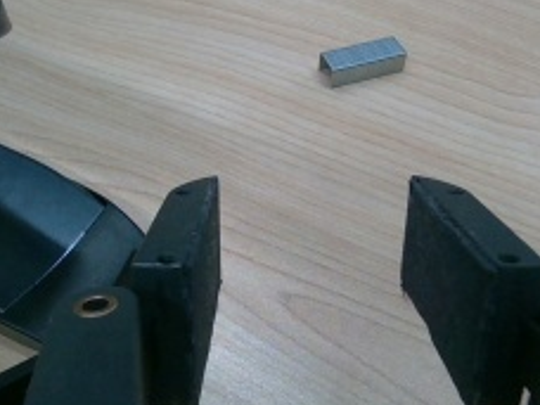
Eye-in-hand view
The spot at x=138, y=344 is how far from the staple strip at x=363, y=62? Use a full sentence.
Answer:
The distance of the staple strip at x=363, y=62 from the spot at x=138, y=344 is about 17.5 cm.
How far is the spot at x=377, y=159 from the spot at x=249, y=207? Use a full sentence.
Answer:
Measured in 3D, the distance from the spot at x=377, y=159 to the spot at x=249, y=207 is 5.2 cm.
At what distance from the camera does the staple strip at x=363, y=62 appear? Use a full sentence.
Answer:
The staple strip at x=363, y=62 sits 21.1 cm from the camera.
Of the two, the spot at x=377, y=275 and the spot at x=138, y=344, which one is farther back? Use a full sentence.
Answer:
Out of the spot at x=377, y=275 and the spot at x=138, y=344, the one further from the camera is the spot at x=377, y=275.
Which of the spot at x=515, y=39 and the spot at x=377, y=159 is at the front, depth-wise? Use a full sentence.
Answer:
Of the spot at x=377, y=159 and the spot at x=515, y=39, the one nearer the lens is the spot at x=377, y=159.
How far into the scene is the spot at x=202, y=88, counting from the camera? Use a full sentence.
Answer:
The camera's distance to the spot at x=202, y=88 comes out to 21.4 cm.
The spot at x=259, y=91 or the spot at x=249, y=207: which one is farther away from the camera? Use a full sentence.
Answer:
Looking at the spot at x=259, y=91 and the spot at x=249, y=207, the one further back is the spot at x=259, y=91.
